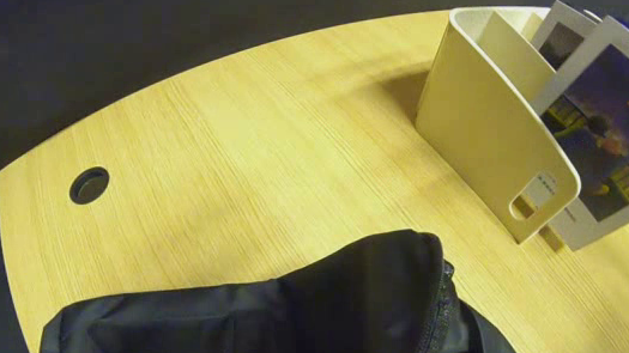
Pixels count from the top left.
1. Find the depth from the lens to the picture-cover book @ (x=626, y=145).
Depth: 23.6 centimetres.
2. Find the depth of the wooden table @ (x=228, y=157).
Depth: 44.9 centimetres.
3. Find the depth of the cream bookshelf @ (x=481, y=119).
Depth: 37.0 centimetres.
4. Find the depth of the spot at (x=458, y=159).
Depth: 43.5 centimetres.
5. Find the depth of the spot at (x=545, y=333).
Depth: 31.7 centimetres.
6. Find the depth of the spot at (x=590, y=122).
Depth: 26.1 centimetres.
